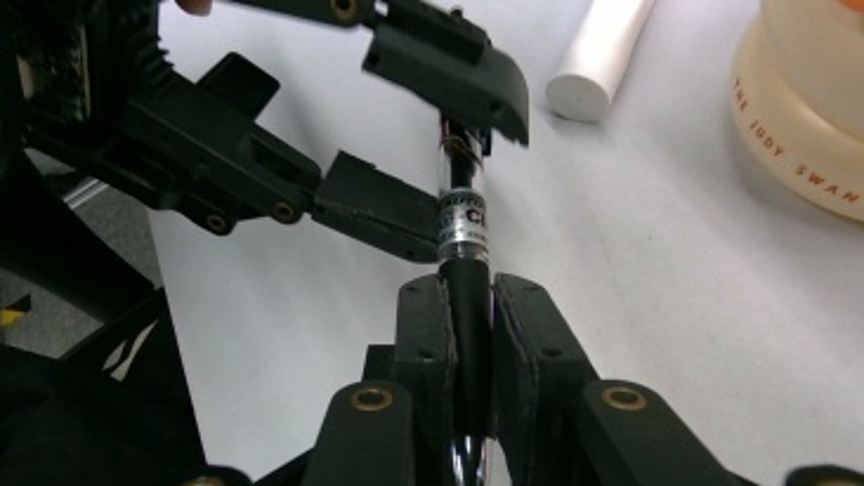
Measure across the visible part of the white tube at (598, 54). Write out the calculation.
True size ≈ 2.2 cm
Edges: (572, 44), (626, 66)
Size in pixels = √((626 - 572)² + (66 - 44)²) = 58 px
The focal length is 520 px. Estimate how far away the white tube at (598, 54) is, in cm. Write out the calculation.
Depth = focal length · true size / size in pixels = 520 · 2.2 / 58 = 19.7 cm
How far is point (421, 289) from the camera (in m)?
0.091
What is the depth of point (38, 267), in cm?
40.6
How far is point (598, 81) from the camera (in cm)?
18.2
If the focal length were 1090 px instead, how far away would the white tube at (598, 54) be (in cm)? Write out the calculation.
Depth = focal length · true size / size in pixels = 1090 · 2.2 / 58 = 41.3 cm
